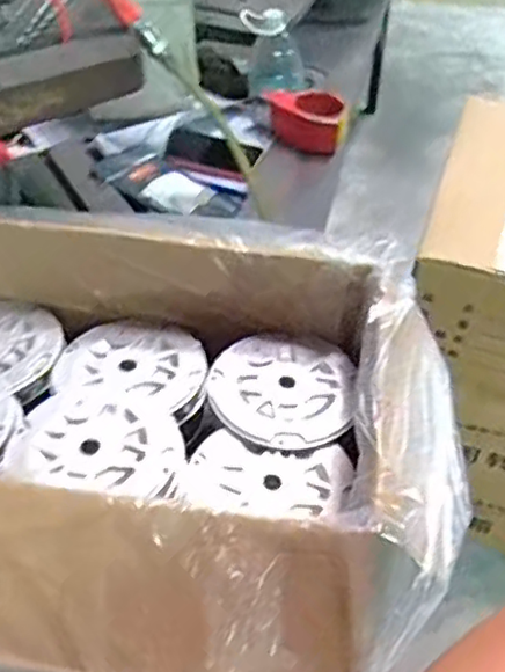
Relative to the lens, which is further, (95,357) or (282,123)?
(282,123)

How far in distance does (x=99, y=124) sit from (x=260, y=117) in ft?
0.812

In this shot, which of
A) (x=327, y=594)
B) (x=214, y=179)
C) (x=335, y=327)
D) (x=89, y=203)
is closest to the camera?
(x=327, y=594)

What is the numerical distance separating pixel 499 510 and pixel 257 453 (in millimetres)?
808

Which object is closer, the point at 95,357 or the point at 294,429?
the point at 294,429

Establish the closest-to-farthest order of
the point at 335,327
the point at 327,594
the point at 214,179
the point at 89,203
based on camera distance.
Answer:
the point at 327,594 → the point at 335,327 → the point at 89,203 → the point at 214,179

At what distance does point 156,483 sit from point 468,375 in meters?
0.648

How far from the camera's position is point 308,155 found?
108.5 cm

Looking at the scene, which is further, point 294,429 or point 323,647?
point 294,429

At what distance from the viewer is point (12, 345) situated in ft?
2.212

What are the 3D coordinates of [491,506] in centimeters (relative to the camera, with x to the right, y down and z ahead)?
(42.1, 30.1, 125.6)

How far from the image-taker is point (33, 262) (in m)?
0.688

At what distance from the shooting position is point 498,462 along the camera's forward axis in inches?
45.98

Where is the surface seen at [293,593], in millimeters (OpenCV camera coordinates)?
(26, 164, 459)

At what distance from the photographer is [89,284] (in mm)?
700

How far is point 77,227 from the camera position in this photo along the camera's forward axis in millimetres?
663

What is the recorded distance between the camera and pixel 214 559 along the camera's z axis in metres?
0.461

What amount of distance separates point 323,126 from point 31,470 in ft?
2.262

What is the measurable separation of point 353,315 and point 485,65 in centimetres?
212.2

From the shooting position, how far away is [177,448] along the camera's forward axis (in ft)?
1.935

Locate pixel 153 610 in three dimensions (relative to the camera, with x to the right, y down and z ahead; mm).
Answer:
(-63, 175, 463)

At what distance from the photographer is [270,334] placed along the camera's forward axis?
0.696 m

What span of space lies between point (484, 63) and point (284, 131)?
1690mm
